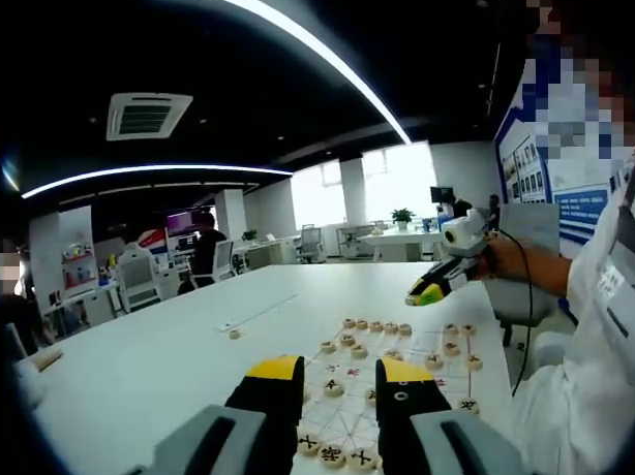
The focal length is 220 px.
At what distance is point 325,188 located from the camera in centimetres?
555.0

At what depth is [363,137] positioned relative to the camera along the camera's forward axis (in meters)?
4.235

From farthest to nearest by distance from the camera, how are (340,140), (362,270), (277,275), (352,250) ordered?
(352,250)
(340,140)
(277,275)
(362,270)

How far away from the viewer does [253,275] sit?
111.9 centimetres

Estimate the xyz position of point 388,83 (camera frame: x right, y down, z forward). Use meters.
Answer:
(0.922, -2.202, 2.385)

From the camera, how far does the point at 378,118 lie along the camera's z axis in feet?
11.767

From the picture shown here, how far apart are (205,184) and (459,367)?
6.299 meters

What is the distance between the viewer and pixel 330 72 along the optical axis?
2.184m

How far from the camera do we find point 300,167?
5875 millimetres

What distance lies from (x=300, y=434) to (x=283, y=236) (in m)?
6.236

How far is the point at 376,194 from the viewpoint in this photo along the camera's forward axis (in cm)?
477.1

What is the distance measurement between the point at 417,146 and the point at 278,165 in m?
3.459

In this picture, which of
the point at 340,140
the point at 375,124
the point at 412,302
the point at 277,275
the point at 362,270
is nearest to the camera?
the point at 412,302

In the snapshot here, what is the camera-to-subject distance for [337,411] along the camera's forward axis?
196 millimetres

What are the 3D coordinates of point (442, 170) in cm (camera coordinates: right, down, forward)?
(258.6, -148.1, 394.3)

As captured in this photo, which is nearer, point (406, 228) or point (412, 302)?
point (412, 302)

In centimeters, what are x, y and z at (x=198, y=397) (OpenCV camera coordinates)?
(-18.8, 23.1, 22.6)

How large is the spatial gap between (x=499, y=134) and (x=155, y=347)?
5.035 meters

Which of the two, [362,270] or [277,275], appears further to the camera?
[277,275]

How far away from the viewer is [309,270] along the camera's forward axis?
1.073 m

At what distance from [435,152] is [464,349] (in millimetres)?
4825

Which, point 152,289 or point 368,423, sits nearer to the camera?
point 368,423

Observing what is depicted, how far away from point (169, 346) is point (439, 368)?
556 mm
